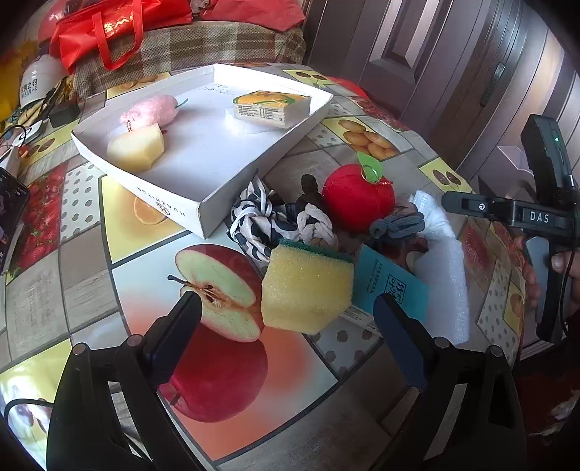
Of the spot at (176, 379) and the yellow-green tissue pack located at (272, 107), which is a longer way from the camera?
Checking the spot at (176, 379) against the yellow-green tissue pack located at (272, 107), the farther from the camera turns out to be the yellow-green tissue pack located at (272, 107).
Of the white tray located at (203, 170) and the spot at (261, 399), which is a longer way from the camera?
Checking the white tray located at (203, 170) against the spot at (261, 399), the farther from the camera turns out to be the white tray located at (203, 170).
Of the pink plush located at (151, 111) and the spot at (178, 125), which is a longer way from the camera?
Checking the pink plush located at (151, 111) against the spot at (178, 125), the farther from the camera turns out to be the spot at (178, 125).
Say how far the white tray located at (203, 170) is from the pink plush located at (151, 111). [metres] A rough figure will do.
The distance from the white tray located at (203, 170) to the pink plush located at (151, 111) is 0.11 metres.
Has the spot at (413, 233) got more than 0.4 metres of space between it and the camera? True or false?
false
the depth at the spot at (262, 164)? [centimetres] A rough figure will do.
Seen from the camera, the spot at (262, 164) lies at a depth of 19 centimetres.
